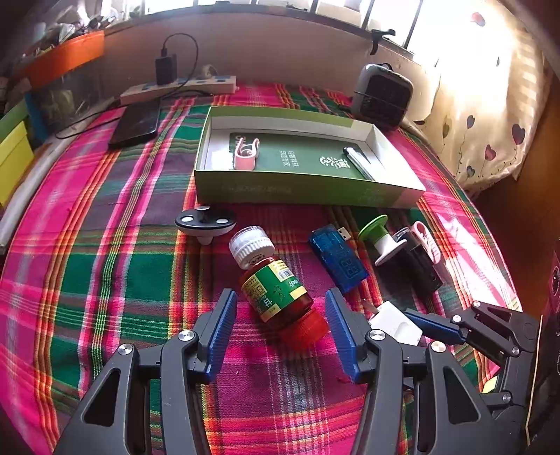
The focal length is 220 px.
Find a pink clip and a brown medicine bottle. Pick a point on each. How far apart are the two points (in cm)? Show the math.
Pink clip: at (420, 231), depth ≈ 19.6 cm
Brown medicine bottle: at (275, 293), depth ≈ 11.5 cm
Difference in the image plane ≈ 15.8 cm
Depth difference = 19.6 - 11.5 = 8.1 cm
Total distance = √(difference in the image plane² + depth difference²) = √(15.8² + 8.1²) = 17.8 cm
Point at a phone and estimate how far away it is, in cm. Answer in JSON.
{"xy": [137, 127], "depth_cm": 23.2}
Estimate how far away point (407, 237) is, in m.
0.173
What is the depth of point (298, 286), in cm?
12.2
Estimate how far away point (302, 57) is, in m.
0.394
